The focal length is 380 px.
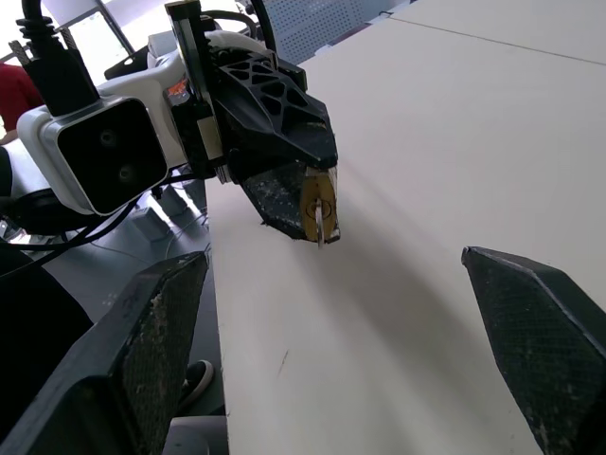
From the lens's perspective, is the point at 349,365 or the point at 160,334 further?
the point at 349,365

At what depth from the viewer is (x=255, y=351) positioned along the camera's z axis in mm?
247

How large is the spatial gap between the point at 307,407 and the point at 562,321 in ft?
0.550

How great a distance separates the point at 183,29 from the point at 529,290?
130mm

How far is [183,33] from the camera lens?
12.9 centimetres

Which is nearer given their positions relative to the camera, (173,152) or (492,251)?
(492,251)

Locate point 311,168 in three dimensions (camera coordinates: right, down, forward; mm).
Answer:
(3, -16, 101)

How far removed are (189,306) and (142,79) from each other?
0.374ft

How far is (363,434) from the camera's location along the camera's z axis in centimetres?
18.1

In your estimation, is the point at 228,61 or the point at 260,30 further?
the point at 260,30

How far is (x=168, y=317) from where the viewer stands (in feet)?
0.243

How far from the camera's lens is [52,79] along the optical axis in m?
0.132

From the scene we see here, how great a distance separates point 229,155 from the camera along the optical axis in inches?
6.32

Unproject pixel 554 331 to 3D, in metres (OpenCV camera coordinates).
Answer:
(0.045, 0.018, 0.065)

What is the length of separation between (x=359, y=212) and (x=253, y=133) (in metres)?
0.207

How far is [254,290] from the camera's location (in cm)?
29.0

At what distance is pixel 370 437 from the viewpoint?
0.178 m
